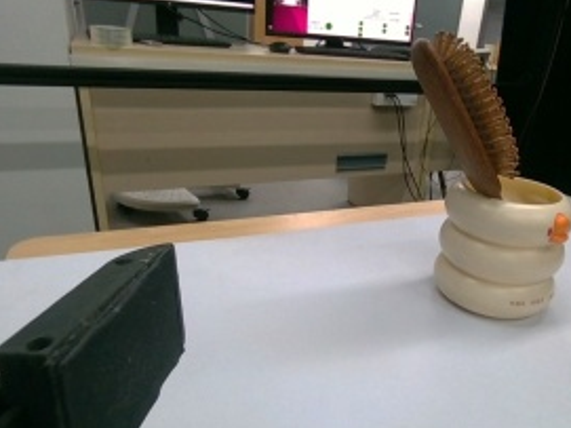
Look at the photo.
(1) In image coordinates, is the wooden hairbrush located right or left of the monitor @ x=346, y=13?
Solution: right
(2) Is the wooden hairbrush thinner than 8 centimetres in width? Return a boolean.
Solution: true
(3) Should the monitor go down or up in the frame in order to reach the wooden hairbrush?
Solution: down
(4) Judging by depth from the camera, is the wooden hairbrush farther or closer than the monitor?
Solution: closer
